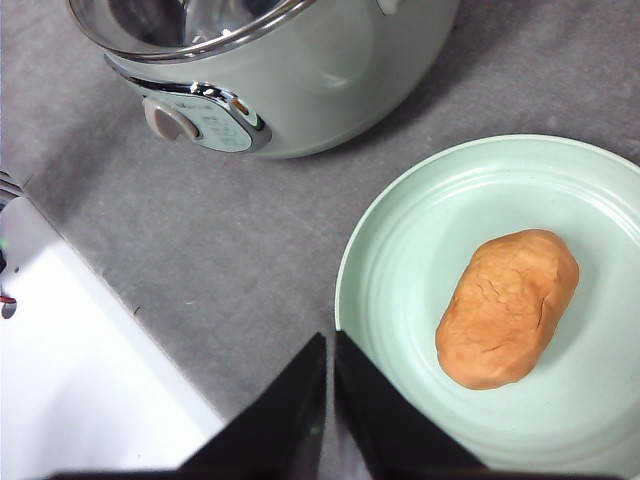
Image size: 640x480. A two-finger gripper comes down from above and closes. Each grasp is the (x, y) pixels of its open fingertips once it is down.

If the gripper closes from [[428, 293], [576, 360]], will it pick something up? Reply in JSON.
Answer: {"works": true}

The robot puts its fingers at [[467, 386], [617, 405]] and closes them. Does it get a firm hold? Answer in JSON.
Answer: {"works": false, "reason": "finger_hits_object"}

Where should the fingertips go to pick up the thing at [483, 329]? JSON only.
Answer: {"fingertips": [[442, 281], [574, 344]]}

